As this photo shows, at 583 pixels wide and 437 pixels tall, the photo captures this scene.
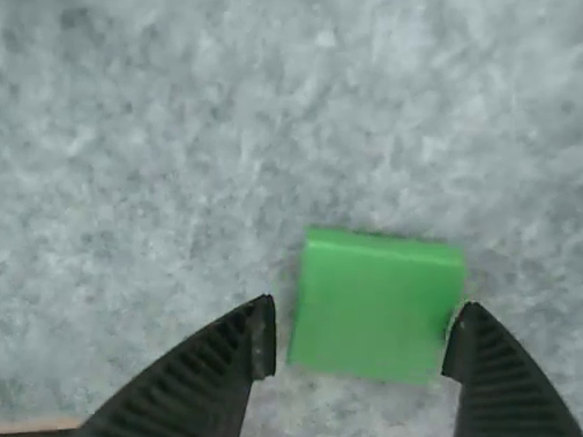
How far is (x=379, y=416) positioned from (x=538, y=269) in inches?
2.37

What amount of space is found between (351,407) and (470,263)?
2.13 inches

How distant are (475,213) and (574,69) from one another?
0.114 feet

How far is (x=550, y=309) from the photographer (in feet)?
0.414

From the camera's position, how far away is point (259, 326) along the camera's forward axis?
0.371ft

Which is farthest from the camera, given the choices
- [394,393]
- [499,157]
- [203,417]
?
[394,393]

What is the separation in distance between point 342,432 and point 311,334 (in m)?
0.041

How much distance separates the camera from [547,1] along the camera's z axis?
9.7 centimetres

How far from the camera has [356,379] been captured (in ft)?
0.458

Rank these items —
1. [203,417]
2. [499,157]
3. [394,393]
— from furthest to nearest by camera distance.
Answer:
1. [394,393]
2. [499,157]
3. [203,417]

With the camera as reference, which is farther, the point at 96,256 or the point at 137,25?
the point at 96,256

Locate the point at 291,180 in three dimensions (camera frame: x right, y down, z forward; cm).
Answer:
(0.0, -0.8, 11.6)

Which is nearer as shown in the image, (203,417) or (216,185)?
(203,417)

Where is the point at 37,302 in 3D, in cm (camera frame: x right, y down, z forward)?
(-6.4, 2.1, 13.4)

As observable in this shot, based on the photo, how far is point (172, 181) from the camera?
0.386 feet

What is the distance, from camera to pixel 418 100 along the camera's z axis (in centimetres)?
10.6

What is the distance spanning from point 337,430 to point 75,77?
113 millimetres

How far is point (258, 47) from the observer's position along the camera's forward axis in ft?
0.341

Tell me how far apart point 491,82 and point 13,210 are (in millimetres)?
109

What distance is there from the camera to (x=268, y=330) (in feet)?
0.381

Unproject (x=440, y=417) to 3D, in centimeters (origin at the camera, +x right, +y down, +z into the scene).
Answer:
(4.2, 5.6, 14.4)

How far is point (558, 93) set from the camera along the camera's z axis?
0.104 meters

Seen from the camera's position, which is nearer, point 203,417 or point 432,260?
point 203,417
